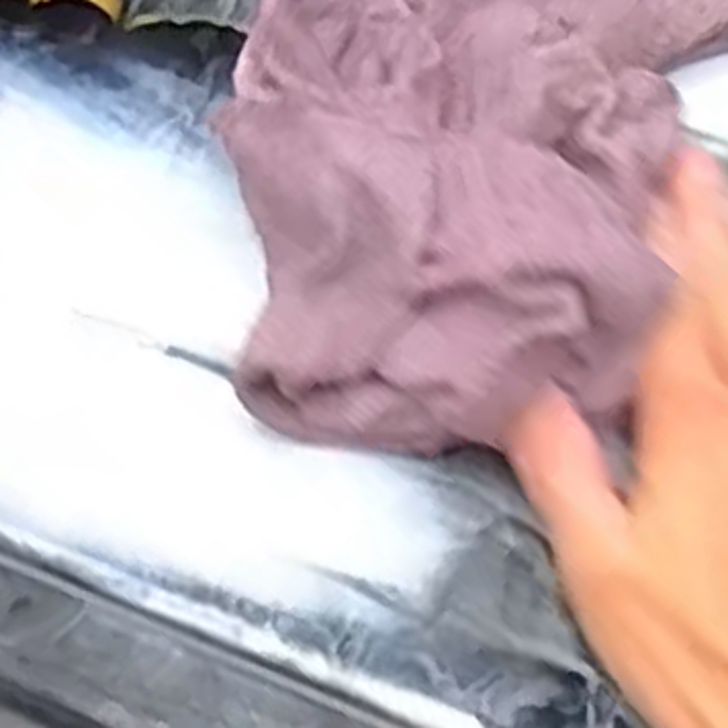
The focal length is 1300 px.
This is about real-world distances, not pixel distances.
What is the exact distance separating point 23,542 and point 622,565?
0.531ft

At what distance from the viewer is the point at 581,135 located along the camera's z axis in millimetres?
360

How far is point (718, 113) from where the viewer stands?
38.2 cm

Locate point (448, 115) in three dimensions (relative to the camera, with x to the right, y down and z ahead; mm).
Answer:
(25, -72, 370)

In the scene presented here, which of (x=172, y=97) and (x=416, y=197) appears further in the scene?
(x=172, y=97)

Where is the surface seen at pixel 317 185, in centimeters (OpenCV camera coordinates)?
(-1.2, -4.7, 33.6)

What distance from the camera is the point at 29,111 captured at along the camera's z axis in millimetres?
408

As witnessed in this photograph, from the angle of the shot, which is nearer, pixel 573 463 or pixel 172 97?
pixel 573 463

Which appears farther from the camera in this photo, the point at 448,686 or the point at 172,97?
the point at 172,97

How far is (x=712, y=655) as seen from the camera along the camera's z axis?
0.937ft

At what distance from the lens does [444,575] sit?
33.7 centimetres

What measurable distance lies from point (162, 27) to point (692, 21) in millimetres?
164

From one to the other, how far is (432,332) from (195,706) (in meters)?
0.113

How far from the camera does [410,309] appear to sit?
33.0 centimetres

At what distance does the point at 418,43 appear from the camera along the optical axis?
367 mm

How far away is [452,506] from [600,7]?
0.157 metres

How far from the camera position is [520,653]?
329 millimetres

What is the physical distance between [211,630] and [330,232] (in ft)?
0.354

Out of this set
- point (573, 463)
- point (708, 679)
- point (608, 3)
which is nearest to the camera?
point (708, 679)

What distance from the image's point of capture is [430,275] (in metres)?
0.324

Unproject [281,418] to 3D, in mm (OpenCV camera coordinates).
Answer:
(-22, 14, 347)

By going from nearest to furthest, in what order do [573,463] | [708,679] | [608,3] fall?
[708,679] → [573,463] → [608,3]

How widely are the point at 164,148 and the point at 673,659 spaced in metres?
0.215
